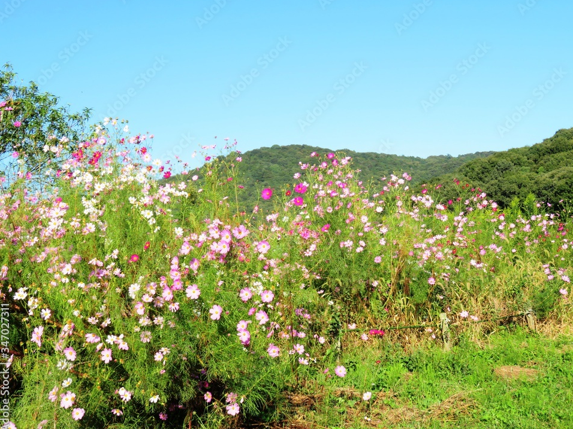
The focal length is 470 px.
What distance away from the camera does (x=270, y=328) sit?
3.02 m

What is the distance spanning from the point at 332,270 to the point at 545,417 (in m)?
1.95

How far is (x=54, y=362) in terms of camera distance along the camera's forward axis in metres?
2.68

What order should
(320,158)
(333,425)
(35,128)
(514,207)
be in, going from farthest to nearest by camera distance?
(35,128) → (514,207) → (320,158) → (333,425)

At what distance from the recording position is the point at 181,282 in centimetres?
260

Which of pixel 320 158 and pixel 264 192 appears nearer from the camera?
pixel 264 192

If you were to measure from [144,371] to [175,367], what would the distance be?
160mm

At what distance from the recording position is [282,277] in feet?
11.1

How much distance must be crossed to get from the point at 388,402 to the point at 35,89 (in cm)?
1249

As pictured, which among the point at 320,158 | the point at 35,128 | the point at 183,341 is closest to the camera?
the point at 183,341

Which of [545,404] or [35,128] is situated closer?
[545,404]

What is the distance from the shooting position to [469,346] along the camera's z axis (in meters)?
4.20

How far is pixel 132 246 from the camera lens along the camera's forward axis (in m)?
3.06

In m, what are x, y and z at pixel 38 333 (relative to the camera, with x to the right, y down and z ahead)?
(-1.44, 0.69, 2.73)

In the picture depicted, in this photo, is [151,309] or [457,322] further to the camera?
[457,322]

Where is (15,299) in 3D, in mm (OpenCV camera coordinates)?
(-1702, 535, 2950)

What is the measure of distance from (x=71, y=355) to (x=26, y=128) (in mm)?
11145

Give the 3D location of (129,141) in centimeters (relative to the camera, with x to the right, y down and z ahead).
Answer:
(-153, -71, 457)

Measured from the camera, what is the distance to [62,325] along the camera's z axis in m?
2.81

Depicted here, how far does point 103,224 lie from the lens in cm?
320

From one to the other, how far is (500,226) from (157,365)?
5.30 metres

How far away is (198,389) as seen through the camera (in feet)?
8.89

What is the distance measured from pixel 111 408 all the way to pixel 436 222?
427 cm
